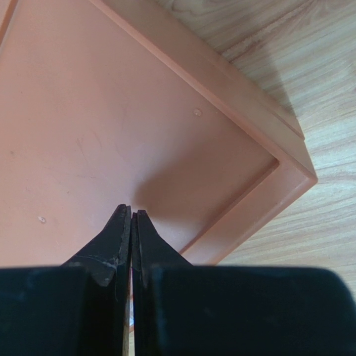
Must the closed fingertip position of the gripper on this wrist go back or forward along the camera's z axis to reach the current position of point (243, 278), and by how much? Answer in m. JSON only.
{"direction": "back", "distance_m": 0.113}

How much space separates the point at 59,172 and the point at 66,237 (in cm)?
4.0

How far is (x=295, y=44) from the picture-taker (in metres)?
0.243

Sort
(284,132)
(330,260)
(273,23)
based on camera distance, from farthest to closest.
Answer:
1. (330,260)
2. (273,23)
3. (284,132)

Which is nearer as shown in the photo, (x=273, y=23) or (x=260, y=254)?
(x=273, y=23)

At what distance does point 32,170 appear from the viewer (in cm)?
16.7

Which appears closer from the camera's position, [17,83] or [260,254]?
[17,83]

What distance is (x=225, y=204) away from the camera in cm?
14.1

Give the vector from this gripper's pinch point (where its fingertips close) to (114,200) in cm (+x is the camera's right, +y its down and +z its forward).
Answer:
(-1.1, -0.5, 1.0)

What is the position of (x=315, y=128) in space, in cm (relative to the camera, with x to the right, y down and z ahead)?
(10.4, -3.8, 25.8)

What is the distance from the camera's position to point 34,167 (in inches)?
6.55

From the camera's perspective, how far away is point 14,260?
0.195 m

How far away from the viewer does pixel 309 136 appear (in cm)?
26.1

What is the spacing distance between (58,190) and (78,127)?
0.126ft

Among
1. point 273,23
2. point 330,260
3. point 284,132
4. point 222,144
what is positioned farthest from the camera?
point 330,260

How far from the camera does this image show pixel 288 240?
294 millimetres

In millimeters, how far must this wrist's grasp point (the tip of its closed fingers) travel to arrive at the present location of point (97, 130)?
43

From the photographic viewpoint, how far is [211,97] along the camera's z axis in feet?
0.414

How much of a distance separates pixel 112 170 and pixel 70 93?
0.137ft

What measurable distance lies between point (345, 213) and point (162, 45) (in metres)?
0.214

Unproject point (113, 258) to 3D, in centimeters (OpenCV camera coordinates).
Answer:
(-1.7, 2.2, 8.4)

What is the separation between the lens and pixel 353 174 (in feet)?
0.859

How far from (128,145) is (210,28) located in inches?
6.10

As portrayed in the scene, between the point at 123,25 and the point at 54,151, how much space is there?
0.072m

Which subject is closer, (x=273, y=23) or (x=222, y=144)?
(x=222, y=144)

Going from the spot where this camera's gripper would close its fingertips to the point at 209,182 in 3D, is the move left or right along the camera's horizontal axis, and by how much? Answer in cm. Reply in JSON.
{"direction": "right", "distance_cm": 3.4}

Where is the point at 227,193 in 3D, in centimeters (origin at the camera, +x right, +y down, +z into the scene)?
(2.0, 0.7, 13.9)
